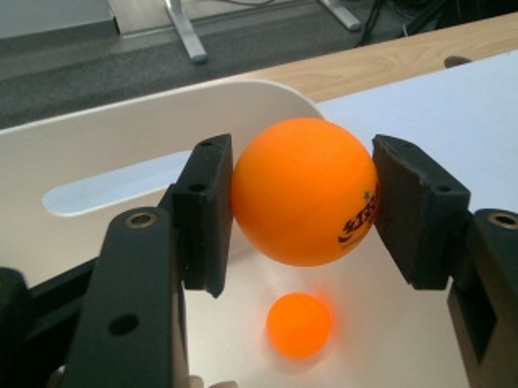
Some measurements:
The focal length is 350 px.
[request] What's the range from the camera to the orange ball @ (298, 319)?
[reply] 22.5 cm
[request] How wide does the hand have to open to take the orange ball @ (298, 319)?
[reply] 4.1 cm
